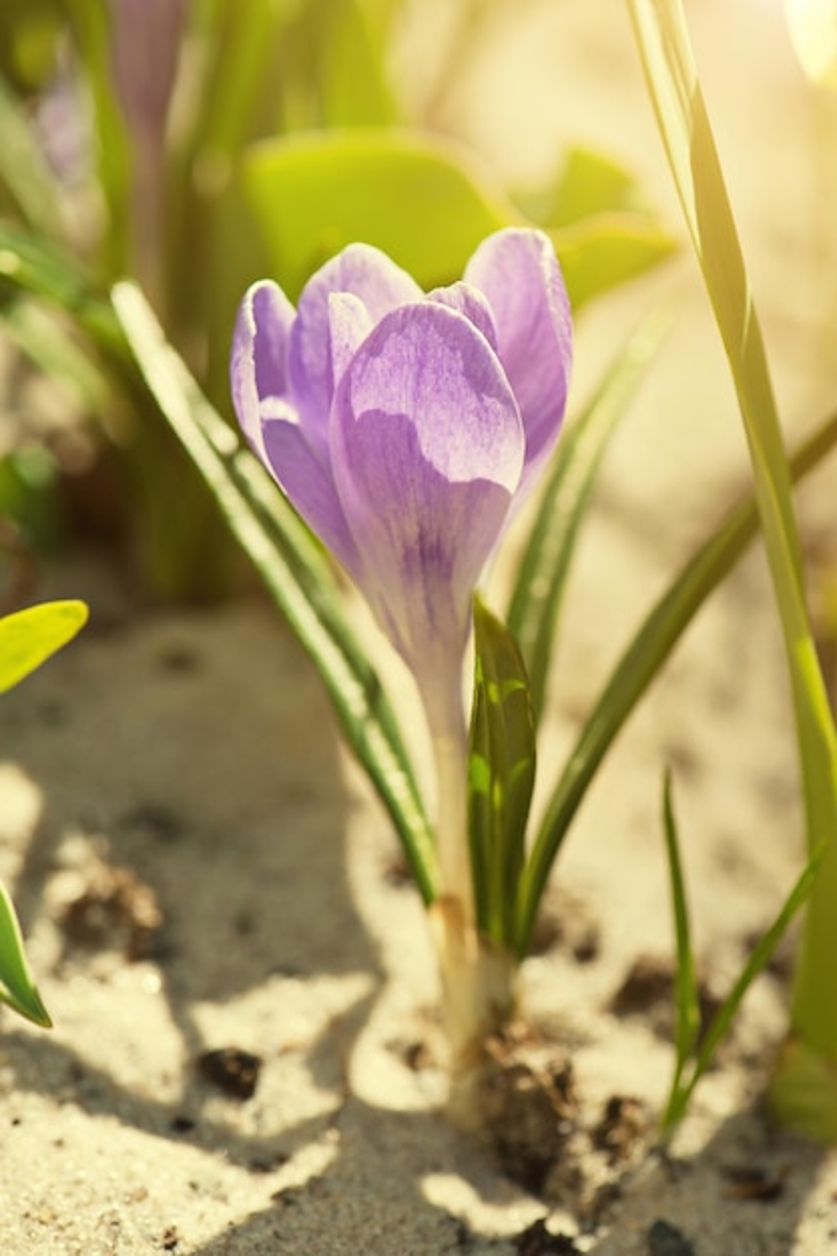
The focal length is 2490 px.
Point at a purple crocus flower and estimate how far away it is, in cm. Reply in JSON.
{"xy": [412, 426], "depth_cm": 22.5}
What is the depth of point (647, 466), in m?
0.402
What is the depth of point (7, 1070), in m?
0.256
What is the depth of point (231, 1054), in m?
0.268
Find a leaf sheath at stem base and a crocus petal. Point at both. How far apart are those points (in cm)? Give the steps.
Leaf sheath at stem base: at (470, 1000), depth ≈ 26.1 cm
Crocus petal: at (424, 478), depth ≈ 22.9 cm
Offset across the image ≈ 5.3 cm
Depth offset = 26.1 − 22.9 = 3.2 cm
Distance = √(offset across the image² + depth offset²) = √(5.3² + 3.2²) = 6.2 cm
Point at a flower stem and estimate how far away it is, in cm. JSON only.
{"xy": [458, 927], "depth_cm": 25.8}
